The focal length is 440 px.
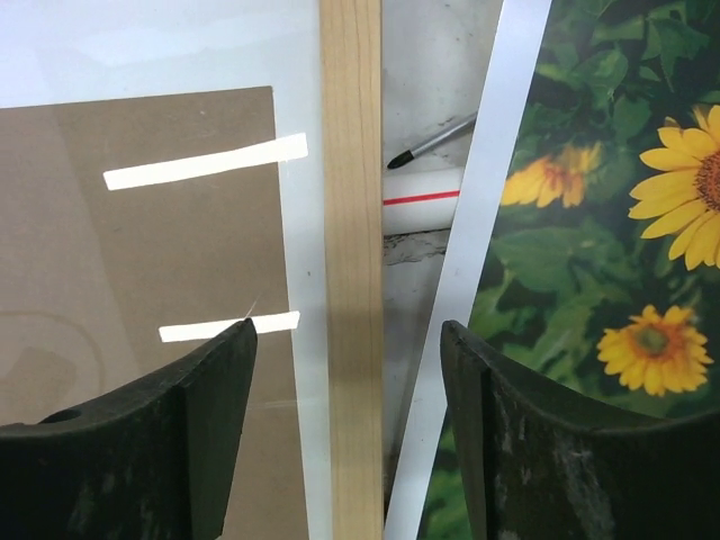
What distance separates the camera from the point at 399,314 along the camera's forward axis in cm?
20.7

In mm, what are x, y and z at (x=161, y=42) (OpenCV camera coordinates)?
(-79, -90, 170)

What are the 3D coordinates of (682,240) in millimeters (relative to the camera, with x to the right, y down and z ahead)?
(122, -13, 167)

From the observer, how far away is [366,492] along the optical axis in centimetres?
18.3

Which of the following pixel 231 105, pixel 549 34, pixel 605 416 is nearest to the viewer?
pixel 605 416

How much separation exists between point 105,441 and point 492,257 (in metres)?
0.15

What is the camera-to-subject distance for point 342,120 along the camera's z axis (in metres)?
0.15

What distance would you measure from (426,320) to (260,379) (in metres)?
0.08

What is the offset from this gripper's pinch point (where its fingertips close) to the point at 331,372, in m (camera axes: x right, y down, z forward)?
(-0.007, 0.020, 0.024)

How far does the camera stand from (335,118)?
6.13 inches

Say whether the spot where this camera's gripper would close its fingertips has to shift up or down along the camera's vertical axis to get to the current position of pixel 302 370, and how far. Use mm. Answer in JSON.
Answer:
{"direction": "down", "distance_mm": 23}

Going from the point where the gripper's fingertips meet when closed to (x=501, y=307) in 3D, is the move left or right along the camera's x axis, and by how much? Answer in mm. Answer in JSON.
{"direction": "right", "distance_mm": 63}

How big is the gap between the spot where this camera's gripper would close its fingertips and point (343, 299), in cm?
2.0

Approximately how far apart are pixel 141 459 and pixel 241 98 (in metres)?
0.14

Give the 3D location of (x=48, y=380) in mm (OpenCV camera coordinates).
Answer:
(-147, 50, 204)

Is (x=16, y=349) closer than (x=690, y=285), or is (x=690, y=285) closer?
(x=690, y=285)

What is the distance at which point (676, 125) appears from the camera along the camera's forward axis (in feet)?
0.51

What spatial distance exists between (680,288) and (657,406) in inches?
2.08

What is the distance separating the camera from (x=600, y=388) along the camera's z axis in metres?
0.19

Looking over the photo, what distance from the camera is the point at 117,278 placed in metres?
0.19

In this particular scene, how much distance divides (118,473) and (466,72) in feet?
0.64

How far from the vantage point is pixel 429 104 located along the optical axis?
0.20 m

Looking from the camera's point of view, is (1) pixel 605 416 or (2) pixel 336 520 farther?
(2) pixel 336 520

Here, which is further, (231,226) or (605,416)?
(231,226)

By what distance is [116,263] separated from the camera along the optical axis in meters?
0.19

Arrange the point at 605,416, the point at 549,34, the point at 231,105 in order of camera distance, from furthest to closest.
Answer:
the point at 231,105
the point at 549,34
the point at 605,416
